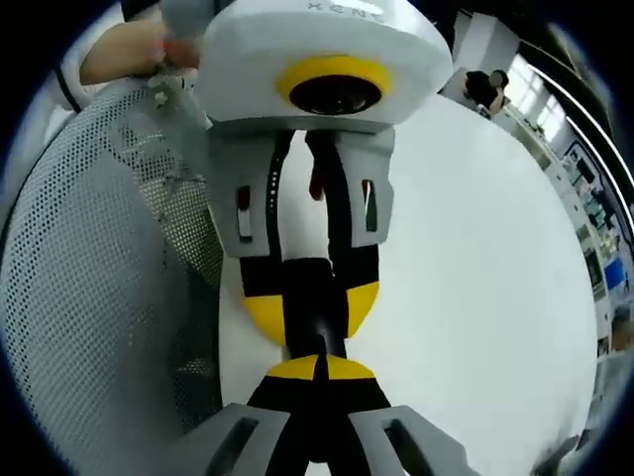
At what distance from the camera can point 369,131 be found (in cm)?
8.3

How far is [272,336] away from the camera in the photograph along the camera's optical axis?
129mm

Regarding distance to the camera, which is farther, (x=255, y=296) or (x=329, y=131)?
(x=255, y=296)

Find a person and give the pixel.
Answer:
(485, 87)

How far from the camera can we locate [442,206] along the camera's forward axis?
8.59 inches

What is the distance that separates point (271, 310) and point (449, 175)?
0.300m

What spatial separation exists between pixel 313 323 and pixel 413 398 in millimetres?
107

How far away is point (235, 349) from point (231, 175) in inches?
4.71

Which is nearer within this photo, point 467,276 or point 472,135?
point 467,276

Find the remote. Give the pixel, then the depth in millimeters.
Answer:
[315, 288], 141 millimeters

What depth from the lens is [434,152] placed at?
0.903 ft

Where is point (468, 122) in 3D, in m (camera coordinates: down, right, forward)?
(-0.394, 0.447, 0.414)

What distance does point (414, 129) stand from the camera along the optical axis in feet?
0.991

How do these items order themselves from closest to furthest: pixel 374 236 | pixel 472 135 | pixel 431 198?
pixel 374 236 → pixel 431 198 → pixel 472 135

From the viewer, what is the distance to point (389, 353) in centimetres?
14.3

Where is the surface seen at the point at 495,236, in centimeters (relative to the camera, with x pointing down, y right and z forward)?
(-2.3, 24.5, 21.3)

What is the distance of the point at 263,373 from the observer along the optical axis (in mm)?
129

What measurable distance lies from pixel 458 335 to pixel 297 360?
15.2 cm

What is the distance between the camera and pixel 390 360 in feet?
0.461
